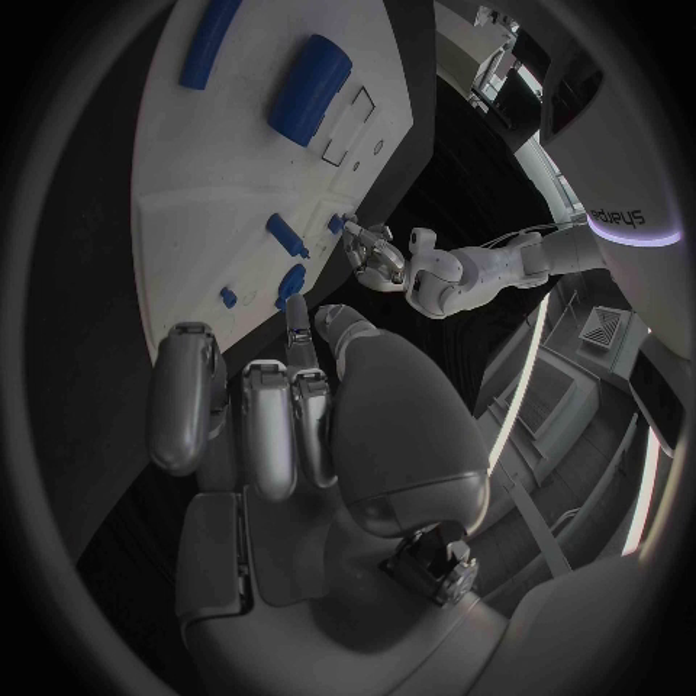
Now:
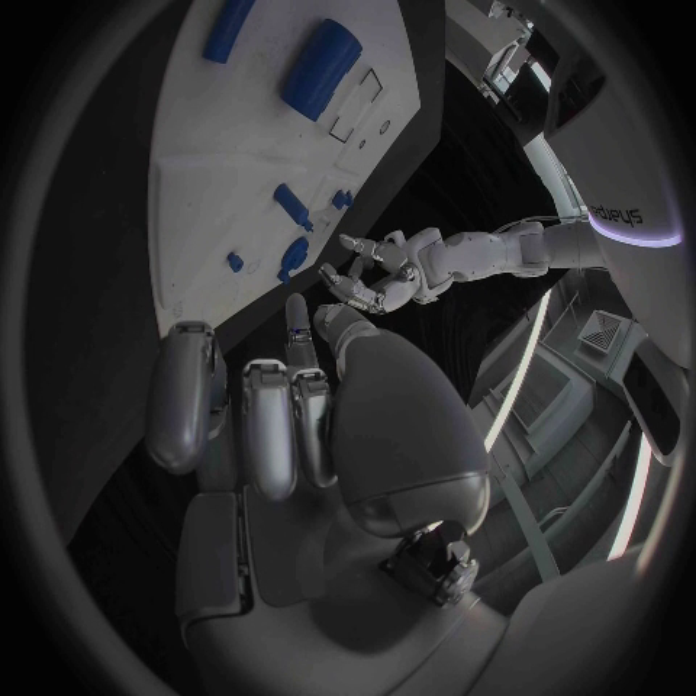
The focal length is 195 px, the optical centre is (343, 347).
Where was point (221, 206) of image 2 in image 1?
[210, 242]
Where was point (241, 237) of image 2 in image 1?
[233, 271]
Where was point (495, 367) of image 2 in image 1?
[498, 375]
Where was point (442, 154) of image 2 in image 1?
[435, 168]
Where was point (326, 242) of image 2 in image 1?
[324, 266]
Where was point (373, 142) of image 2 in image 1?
[367, 163]
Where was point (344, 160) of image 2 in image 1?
[338, 184]
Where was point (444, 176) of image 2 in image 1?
[438, 190]
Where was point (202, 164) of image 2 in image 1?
[186, 201]
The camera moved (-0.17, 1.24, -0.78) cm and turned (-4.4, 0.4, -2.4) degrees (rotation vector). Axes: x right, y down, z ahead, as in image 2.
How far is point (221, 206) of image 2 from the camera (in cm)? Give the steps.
In image 1: (210, 242)
Lens distortion: too large to triangulate
Estimated depth ≈ 11.8 cm
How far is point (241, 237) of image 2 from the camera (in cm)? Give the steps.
In image 1: (233, 271)
Lens distortion: too large to triangulate
Estimated depth ≈ 16.6 cm
